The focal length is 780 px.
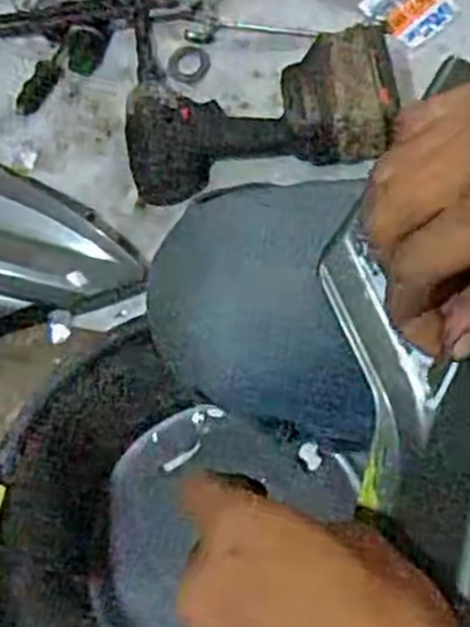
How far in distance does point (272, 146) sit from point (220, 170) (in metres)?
0.058

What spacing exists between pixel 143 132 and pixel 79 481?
0.359 meters

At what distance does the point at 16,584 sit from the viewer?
497 mm

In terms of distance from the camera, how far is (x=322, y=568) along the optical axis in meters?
0.238

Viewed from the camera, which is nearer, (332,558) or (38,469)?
(332,558)

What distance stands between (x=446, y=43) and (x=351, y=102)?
188 millimetres

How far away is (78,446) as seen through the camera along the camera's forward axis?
1.752 feet

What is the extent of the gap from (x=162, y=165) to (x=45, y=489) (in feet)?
1.146

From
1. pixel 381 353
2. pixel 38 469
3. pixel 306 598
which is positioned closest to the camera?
pixel 306 598

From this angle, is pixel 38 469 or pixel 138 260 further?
pixel 138 260

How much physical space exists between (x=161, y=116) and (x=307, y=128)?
0.148m

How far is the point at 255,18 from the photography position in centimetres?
83.2

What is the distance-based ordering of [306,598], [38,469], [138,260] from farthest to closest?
[138,260] → [38,469] → [306,598]

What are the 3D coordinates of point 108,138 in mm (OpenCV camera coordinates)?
(-136, -189, 834)

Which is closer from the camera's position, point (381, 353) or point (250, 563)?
point (250, 563)

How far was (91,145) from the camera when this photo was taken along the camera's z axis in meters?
0.828

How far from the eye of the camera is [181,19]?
32.94 inches

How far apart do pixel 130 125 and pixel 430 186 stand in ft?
1.754

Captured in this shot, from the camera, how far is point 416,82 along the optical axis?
80.8 cm

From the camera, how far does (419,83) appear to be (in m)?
0.808

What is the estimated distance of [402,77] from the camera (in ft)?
2.652

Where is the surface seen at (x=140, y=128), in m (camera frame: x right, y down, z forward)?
(-0.092, -0.180, 0.750)

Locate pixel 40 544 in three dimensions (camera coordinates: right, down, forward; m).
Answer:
(-0.123, 0.145, 0.513)
